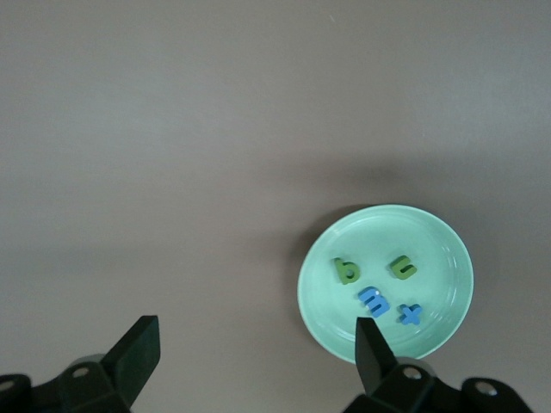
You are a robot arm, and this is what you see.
> Please report the distance between the lens and the spot at pixel [370, 40]. Measure in centimetres.
around 35.5 cm
> distance from the spot at pixel [370, 40] to the spot at pixel [50, 307]? Measure in centimetres.
around 49.5 cm
> The spot at pixel [202, 229] is how far from the camera? Measure in centimetres.
around 39.6 cm
> I need the actual distance from the green plate seen at [430, 240] to the spot at pixel [178, 317], not the on-screen one. Measure in centimetres.
around 32.2 cm
> In the actual world, the spot at pixel [252, 237] is how far from the spot at pixel [319, 263]? Measure in centimetres.
around 8.6 cm
> I need the actual distance from the spot at pixel [202, 229] to the spot at pixel [365, 397], not the on-screen one. Measure in centimetres.
around 32.9 cm
